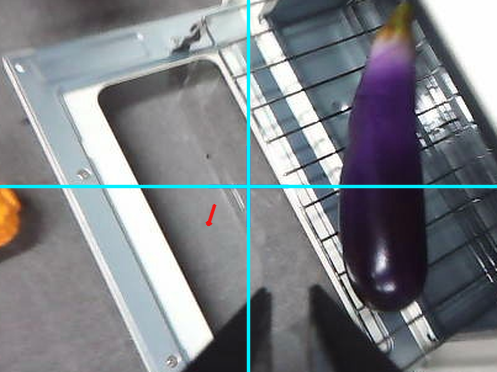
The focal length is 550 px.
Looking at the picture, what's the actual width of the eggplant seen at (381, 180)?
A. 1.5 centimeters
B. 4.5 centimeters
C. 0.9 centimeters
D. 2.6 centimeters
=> B. 4.5 centimeters
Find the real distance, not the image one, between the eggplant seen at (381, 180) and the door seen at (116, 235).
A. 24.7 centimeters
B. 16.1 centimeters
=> B. 16.1 centimeters
